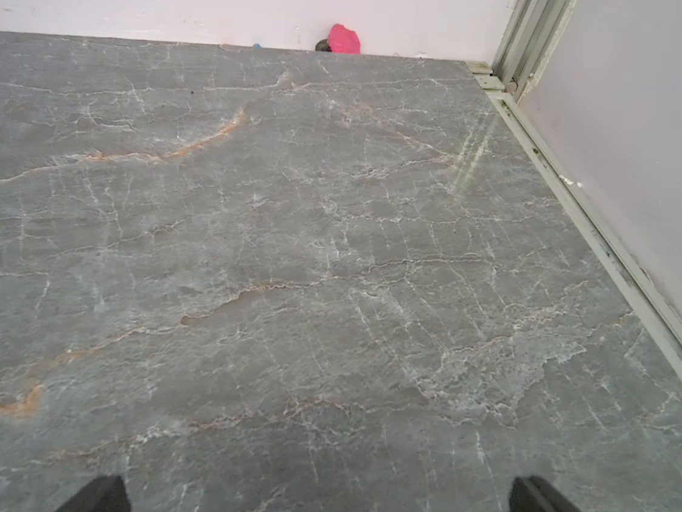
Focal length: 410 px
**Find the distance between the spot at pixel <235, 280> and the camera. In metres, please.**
The distance between the lens and the spot at pixel <235, 280> is 0.207 metres.

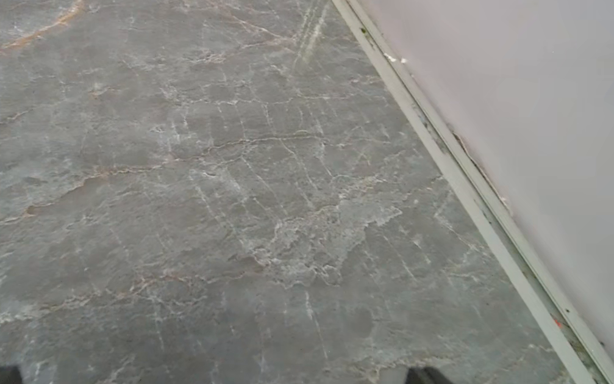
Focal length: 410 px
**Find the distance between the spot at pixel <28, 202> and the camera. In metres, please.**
The distance between the lens and the spot at pixel <28, 202> is 0.177 metres.

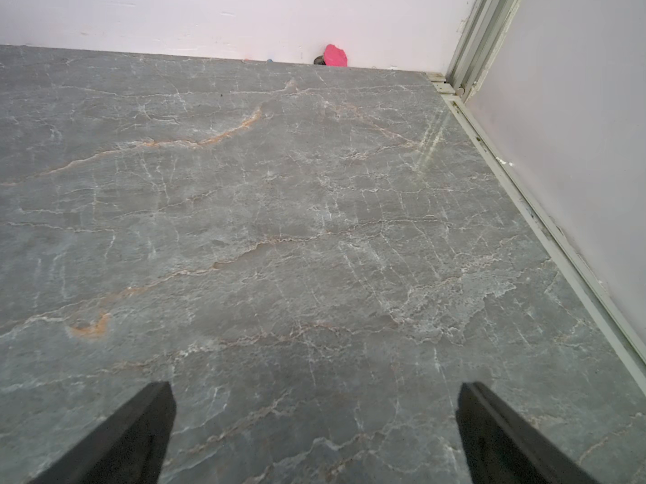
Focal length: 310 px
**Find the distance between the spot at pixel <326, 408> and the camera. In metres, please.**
The distance between the lens and the spot at pixel <326, 408> is 0.156 metres.

